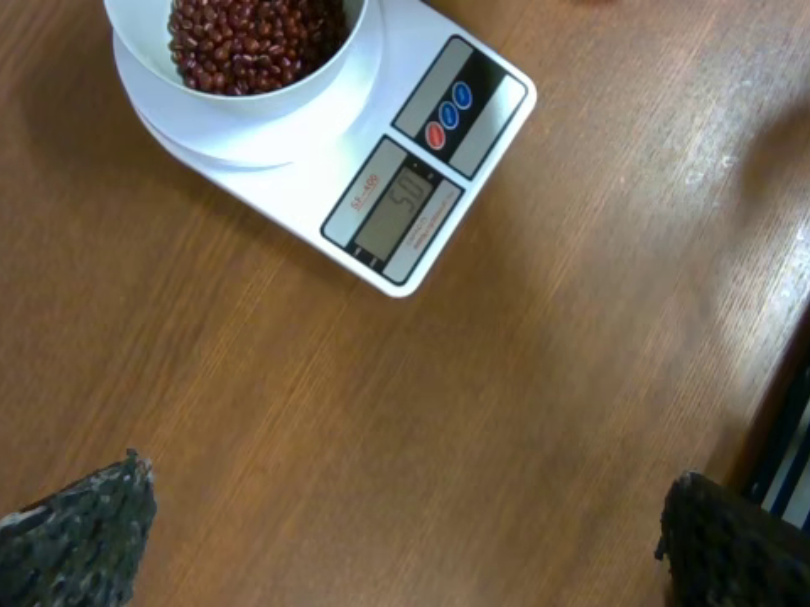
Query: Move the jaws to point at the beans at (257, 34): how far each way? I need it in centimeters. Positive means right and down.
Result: -8.0, -7.4
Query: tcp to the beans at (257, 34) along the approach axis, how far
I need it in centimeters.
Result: 23.3
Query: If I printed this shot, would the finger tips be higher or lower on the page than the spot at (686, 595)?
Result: higher
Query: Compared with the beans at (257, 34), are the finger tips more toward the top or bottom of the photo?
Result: bottom
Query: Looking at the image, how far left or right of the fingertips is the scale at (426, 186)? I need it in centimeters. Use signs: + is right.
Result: 0.5
